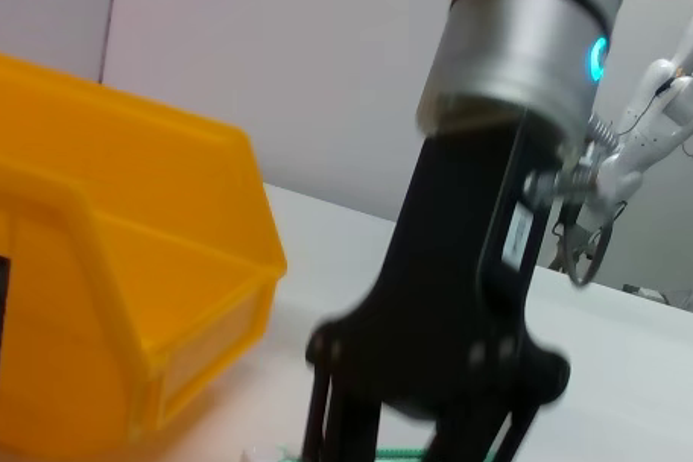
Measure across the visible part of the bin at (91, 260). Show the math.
True size ~ 17.2 cm
Opposite edges: (129, 94), (129, 458)
Size in the image = 458 - 94 = 364 px
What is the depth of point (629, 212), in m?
2.583
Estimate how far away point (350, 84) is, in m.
0.806
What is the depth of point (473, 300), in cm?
29.4
